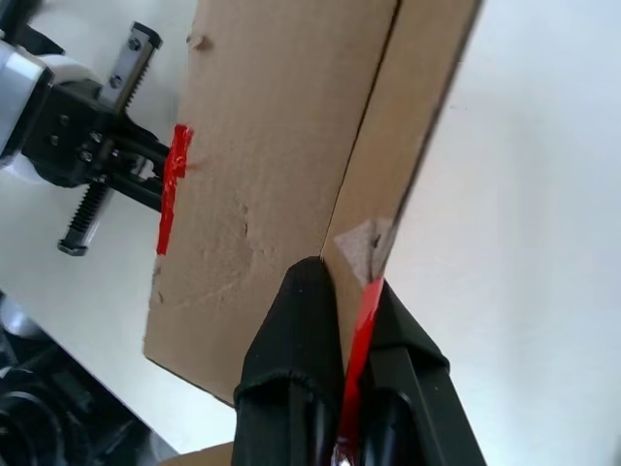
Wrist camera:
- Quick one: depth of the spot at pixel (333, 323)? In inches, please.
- Roughly 3 inches.
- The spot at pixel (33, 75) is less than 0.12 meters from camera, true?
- No.
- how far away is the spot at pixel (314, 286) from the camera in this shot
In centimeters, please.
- Roughly 7 centimeters.
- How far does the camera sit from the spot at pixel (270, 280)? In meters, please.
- Roughly 0.11 meters.
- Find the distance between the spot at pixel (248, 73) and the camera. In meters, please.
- Roughly 0.11 meters.
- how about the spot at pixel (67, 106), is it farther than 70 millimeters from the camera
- Yes.
